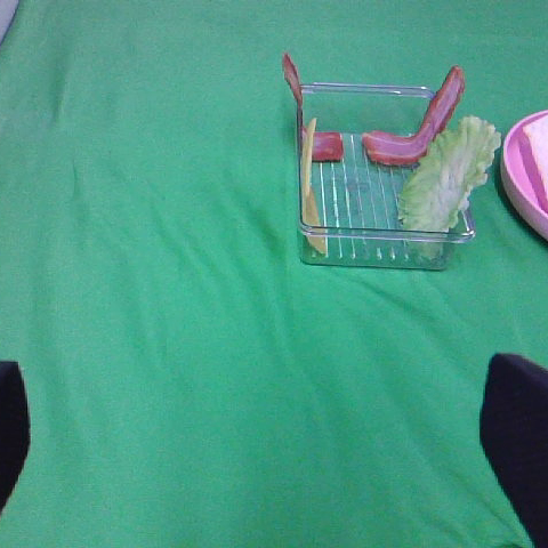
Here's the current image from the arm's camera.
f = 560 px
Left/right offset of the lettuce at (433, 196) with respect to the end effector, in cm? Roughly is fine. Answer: 15 cm to the right.
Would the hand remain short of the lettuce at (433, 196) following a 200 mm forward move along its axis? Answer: Yes
